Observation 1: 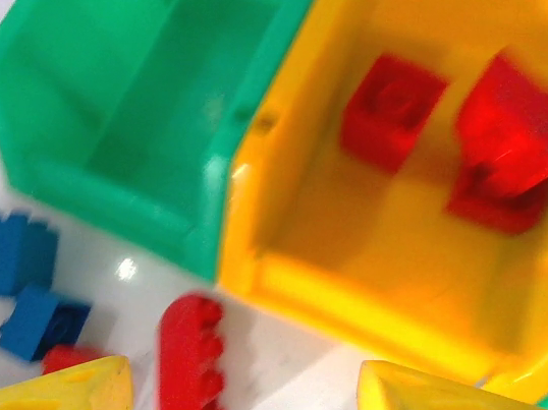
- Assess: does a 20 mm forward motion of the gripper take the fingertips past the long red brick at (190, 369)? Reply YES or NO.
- NO
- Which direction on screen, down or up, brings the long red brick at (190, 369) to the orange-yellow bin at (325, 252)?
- up
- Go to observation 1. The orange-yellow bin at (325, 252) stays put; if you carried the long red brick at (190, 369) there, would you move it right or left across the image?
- right
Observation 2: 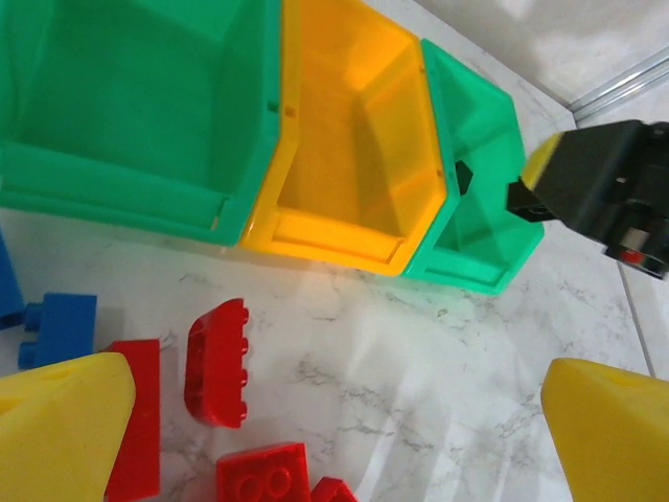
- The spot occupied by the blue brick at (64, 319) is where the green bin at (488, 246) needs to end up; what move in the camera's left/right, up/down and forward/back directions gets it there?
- 248 mm left, 31 mm down, 196 mm back
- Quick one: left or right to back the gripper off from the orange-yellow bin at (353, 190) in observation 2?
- left
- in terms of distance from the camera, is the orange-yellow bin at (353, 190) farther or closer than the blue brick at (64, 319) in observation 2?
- farther
